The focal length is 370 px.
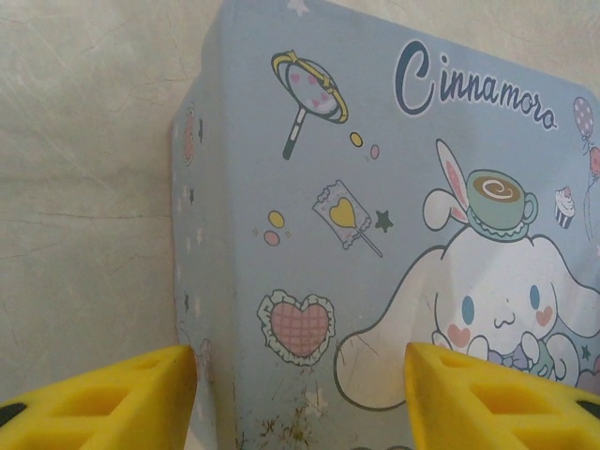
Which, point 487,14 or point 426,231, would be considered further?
point 487,14

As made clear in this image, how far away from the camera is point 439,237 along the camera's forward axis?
0.101m

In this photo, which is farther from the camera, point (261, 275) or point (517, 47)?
point (517, 47)

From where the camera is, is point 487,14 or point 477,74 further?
point 487,14

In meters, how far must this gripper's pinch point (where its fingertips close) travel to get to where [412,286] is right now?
0.036

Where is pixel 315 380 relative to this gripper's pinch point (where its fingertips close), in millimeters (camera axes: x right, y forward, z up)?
(4, -14, 2)

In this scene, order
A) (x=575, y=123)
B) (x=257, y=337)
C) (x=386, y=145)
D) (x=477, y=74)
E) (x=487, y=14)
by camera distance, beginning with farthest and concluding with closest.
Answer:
1. (x=487, y=14)
2. (x=575, y=123)
3. (x=477, y=74)
4. (x=386, y=145)
5. (x=257, y=337)

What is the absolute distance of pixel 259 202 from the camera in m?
0.077

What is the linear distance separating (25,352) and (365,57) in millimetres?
134

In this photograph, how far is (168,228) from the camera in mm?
140

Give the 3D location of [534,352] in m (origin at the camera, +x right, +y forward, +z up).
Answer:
(0.078, 0.118, -0.041)

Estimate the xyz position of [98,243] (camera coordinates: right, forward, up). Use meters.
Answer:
(-0.069, 0.128, -0.006)

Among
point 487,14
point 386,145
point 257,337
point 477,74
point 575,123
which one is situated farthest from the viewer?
point 487,14

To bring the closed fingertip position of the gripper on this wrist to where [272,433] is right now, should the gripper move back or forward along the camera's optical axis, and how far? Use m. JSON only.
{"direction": "back", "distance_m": 0.020}

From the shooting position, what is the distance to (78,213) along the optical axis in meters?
0.126

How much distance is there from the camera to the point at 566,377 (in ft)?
0.410

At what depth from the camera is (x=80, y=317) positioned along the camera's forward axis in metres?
0.123

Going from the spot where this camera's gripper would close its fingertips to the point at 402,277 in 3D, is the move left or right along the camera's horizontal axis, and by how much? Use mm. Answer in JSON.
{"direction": "right", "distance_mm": 27}

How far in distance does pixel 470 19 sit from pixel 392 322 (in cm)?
25.1

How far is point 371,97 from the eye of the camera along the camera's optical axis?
94 millimetres

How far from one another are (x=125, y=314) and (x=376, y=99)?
10.9 centimetres

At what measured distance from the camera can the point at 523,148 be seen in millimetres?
125

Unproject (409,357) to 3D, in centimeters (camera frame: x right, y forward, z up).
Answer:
(2.8, 8.9, -3.2)

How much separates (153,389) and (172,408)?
1.3cm

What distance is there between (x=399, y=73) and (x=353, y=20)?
19 mm

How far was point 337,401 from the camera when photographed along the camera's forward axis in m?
0.081
